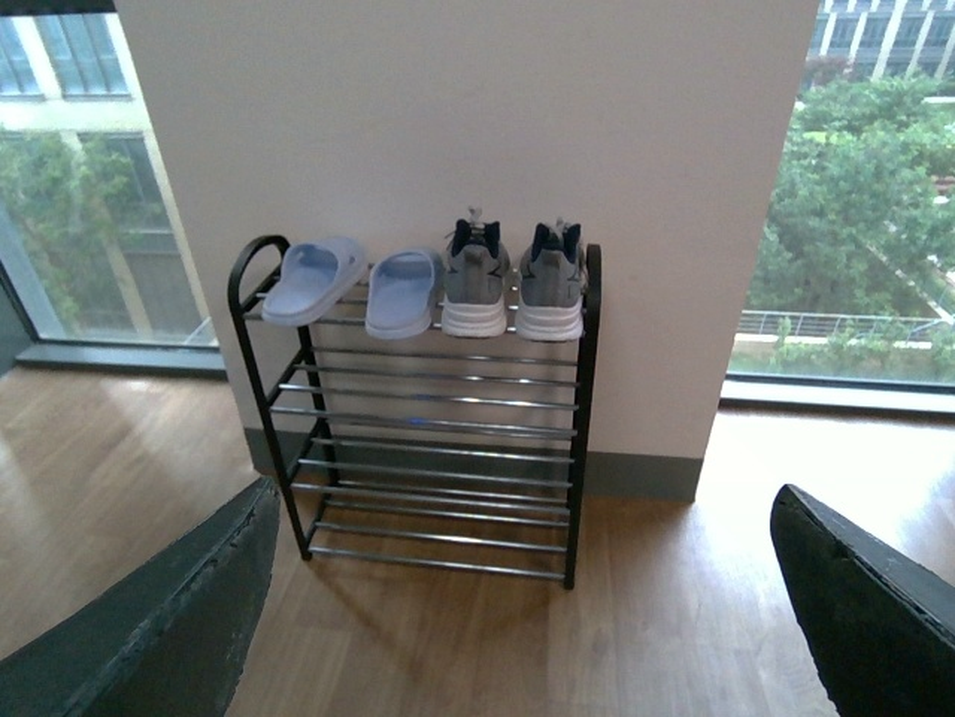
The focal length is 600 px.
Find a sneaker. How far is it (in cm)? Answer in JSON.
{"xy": [552, 265], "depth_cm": 68.1}
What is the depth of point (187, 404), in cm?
159.5
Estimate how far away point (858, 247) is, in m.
1.176
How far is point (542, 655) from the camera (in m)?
0.919
